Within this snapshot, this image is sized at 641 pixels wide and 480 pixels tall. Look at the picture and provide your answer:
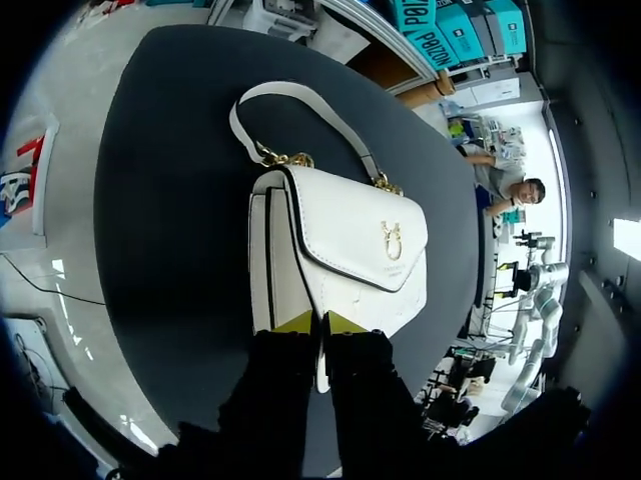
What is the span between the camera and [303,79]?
185mm

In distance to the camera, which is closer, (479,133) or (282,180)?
(282,180)

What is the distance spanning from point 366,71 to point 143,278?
1.524 m

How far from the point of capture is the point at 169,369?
0.105 m

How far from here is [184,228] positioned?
0.122 metres

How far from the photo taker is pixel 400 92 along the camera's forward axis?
92.5cm

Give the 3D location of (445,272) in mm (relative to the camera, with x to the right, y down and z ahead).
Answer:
(300, 83, 442)

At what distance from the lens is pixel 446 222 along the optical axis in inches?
17.47

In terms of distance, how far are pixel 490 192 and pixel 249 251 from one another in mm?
1875

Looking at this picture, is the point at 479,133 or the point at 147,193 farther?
the point at 479,133

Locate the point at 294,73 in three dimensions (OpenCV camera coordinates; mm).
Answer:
(-27, -179, 178)

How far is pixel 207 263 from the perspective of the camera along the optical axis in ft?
0.435

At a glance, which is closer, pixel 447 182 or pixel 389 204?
pixel 389 204

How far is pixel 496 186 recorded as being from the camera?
1.187 m

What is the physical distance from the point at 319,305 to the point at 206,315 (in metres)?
0.085

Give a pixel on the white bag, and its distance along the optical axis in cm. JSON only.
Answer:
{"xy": [351, 240], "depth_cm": 13.3}

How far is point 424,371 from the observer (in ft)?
1.342

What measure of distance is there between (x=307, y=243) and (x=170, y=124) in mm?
134
